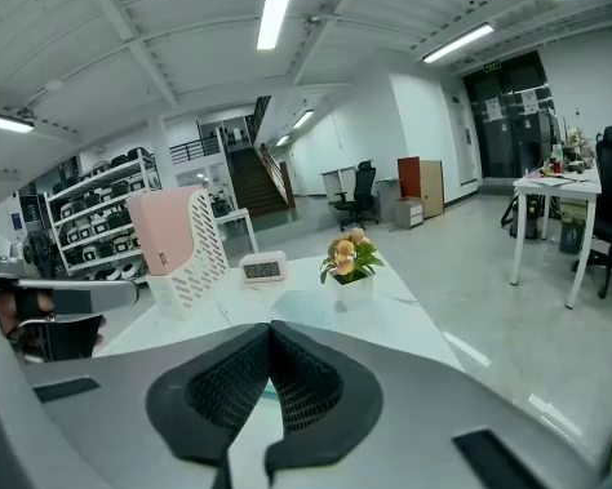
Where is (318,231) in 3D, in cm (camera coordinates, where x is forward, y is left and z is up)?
(336.1, -21.3, 22.0)

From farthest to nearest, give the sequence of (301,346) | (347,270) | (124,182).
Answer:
(124,182) → (347,270) → (301,346)

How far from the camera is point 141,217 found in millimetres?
330

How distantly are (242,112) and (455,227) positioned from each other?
15.247 ft

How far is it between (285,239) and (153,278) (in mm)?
2873

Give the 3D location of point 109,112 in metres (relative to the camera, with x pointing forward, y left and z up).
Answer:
(1.638, 2.937, 1.984)

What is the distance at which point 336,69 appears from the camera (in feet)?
8.636

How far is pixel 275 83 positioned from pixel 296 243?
2.715 metres

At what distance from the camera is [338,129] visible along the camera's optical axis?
12.293 ft

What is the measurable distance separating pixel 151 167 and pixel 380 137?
371.3 cm

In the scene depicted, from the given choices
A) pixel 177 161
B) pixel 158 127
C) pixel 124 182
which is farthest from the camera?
pixel 177 161

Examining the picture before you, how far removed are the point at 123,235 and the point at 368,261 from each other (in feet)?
11.145

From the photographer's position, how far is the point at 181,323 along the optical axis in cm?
40.1

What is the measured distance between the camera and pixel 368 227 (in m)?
3.051

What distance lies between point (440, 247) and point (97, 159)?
19.351ft

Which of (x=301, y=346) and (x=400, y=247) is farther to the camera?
(x=400, y=247)

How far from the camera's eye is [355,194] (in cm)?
319.3

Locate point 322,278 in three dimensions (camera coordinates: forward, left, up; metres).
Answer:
(0.380, -0.032, -0.065)

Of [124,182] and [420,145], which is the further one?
[420,145]

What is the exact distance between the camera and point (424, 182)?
266.0cm

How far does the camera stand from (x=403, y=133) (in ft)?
8.544

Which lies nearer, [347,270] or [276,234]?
[347,270]

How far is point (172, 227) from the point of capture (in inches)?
15.85
